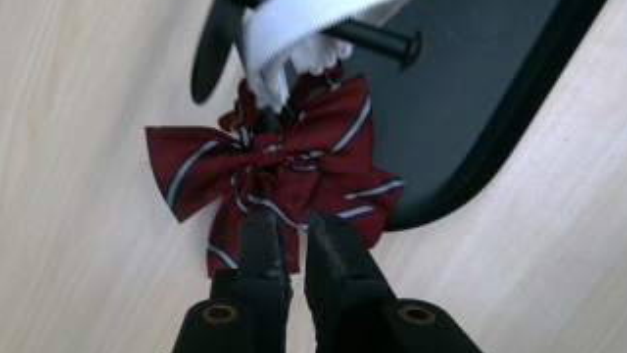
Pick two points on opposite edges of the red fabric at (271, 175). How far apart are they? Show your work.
Physical span ≈ 12.0 cm
Opposite edges: (173, 210), (371, 141)
Apparent span = √((371 - 173)² + (210 - 141)²) = 210 px
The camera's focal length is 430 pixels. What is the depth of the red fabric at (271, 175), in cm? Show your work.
Depth = focal length · physical span / apparent span = 430 · 12.0 / 210 = 24.6 cm
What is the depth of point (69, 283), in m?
0.321
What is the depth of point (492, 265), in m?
0.269
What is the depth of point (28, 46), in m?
0.302
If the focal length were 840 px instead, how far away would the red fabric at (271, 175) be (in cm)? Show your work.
Depth = focal length · physical span / apparent span = 840 · 12.0 / 210 = 48.0 cm
